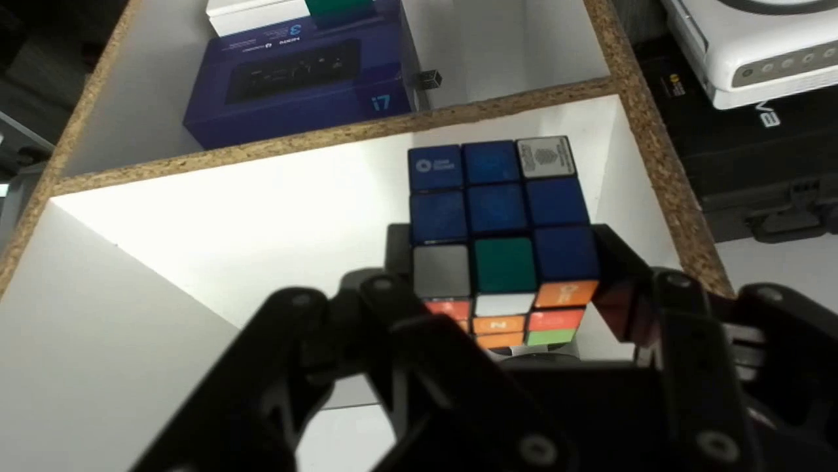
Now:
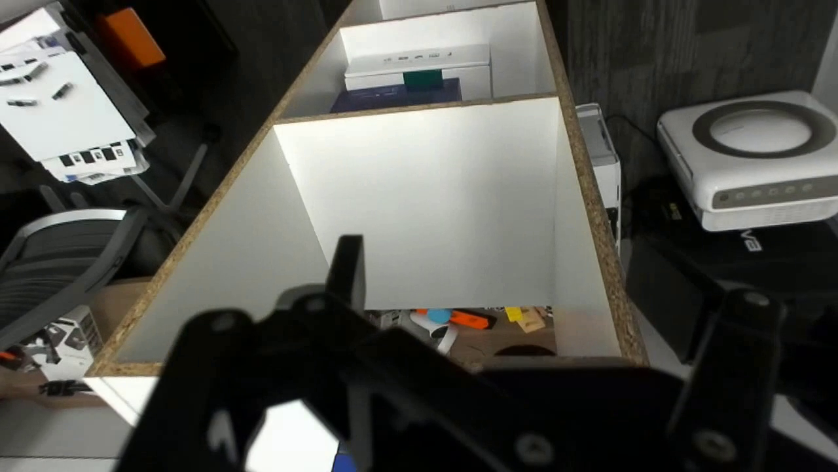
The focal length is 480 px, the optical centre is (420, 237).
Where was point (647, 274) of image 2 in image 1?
on the gripper
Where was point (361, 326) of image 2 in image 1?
on the gripper
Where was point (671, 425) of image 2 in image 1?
on the gripper
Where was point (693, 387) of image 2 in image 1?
on the gripper
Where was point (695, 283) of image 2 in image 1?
on the gripper
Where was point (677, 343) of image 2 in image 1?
on the gripper
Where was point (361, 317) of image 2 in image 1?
on the gripper
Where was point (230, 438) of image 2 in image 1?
on the gripper
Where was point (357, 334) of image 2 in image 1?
on the gripper
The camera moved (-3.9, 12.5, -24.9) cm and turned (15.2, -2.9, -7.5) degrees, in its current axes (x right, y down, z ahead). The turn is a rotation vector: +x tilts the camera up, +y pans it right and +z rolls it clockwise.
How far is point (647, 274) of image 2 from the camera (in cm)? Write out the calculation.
In image 1: it moves with the camera, so can't triangulate
Depth by eye ≈ 15.0 cm
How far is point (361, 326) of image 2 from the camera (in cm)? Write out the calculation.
In image 1: it moves with the camera, so can't triangulate
Depth by eye ≈ 10.3 cm
